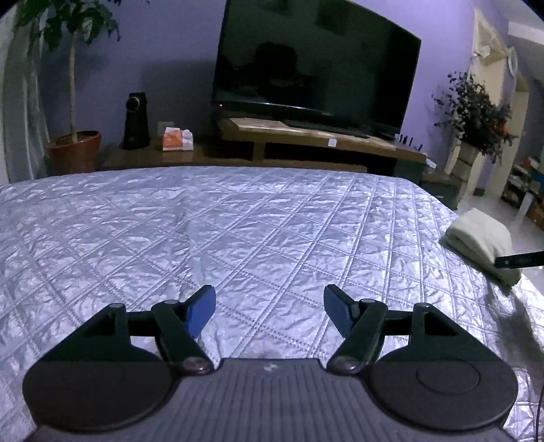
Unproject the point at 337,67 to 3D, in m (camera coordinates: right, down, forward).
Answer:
(0.287, -0.721, 0.912)

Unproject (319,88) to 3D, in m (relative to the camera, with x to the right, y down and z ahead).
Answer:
(0.207, -0.625, 0.961)

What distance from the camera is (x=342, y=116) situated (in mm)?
1071

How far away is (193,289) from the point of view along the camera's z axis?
0.795 feet

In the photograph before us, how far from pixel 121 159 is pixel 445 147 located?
2.10 metres

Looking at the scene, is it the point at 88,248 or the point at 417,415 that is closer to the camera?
the point at 417,415

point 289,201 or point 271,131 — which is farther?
point 271,131

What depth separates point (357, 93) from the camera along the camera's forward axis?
1005 millimetres

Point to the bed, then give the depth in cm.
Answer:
(204,221), 34.2 cm

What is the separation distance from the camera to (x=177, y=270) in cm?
25.9

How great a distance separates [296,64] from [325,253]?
2.967ft

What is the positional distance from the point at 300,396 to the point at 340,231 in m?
0.34

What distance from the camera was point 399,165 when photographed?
110.7 centimetres

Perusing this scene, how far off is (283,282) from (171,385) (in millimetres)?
225

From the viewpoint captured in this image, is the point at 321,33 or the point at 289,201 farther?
the point at 321,33

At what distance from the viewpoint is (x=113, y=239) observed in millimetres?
278

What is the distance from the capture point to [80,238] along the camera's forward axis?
266mm

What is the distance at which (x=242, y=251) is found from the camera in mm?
304
